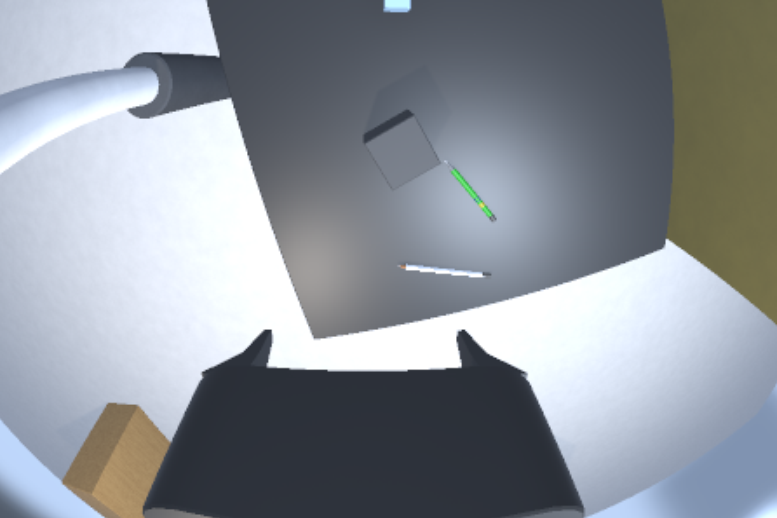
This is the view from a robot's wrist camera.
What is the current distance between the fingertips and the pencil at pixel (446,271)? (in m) About 0.370 m.
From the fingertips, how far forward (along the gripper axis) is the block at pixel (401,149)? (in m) That'd be 0.258 m.
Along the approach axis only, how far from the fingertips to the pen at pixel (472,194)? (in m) 0.315 m ahead.
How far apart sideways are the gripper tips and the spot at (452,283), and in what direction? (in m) Looks like 0.131 m to the right.
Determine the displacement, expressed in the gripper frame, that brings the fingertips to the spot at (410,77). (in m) 0.055 m to the right, 0.118 m up and 0.319 m forward from the fingertips.
